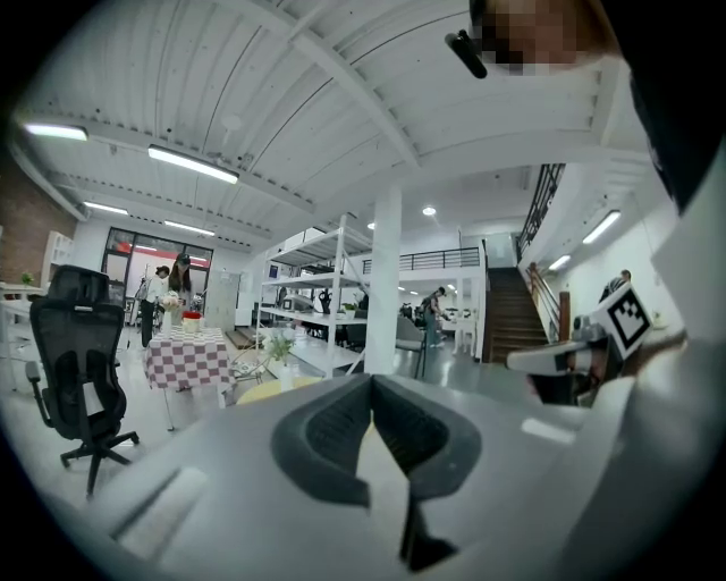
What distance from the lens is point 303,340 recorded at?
7.512 ft

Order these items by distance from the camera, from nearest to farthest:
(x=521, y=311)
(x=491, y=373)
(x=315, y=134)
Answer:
(x=315, y=134) < (x=491, y=373) < (x=521, y=311)

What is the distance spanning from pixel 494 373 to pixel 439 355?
1219 millimetres

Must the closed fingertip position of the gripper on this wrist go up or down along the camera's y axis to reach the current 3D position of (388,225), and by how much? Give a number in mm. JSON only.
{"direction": "up", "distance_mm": 760}

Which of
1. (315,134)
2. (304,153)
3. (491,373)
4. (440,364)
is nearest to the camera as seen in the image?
(315,134)

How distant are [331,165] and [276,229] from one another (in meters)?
2.71

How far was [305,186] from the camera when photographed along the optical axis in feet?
7.61

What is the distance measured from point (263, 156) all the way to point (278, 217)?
5.677 ft

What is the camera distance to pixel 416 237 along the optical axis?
789.1 cm

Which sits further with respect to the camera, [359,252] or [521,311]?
[521,311]

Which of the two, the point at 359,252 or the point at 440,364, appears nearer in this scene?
the point at 359,252

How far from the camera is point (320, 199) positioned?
104.83 inches

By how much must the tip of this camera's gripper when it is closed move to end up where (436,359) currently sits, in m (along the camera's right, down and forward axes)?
(1.317, 1.278, 2.877)

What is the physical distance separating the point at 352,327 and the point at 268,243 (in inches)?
138.69

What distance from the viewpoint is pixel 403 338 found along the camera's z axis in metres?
1.92

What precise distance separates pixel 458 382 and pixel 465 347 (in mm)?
1753

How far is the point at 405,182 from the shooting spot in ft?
5.84

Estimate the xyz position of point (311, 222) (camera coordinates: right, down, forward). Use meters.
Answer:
(-1.022, -1.236, 2.979)

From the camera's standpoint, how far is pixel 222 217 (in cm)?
303.5

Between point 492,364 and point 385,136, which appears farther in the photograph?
point 492,364

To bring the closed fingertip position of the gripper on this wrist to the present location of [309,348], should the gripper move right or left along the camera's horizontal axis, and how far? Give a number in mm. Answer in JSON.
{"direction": "left", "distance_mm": 702}

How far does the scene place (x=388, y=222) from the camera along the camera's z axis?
181.0 cm

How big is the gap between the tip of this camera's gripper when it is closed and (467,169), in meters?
2.06

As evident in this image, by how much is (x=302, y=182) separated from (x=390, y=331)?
7.936 feet

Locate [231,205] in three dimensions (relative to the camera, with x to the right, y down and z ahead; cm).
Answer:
(-265.4, -165.0, 266.7)

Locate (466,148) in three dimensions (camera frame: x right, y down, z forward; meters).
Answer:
(1.060, -1.496, 1.344)

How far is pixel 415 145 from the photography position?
4.933 feet
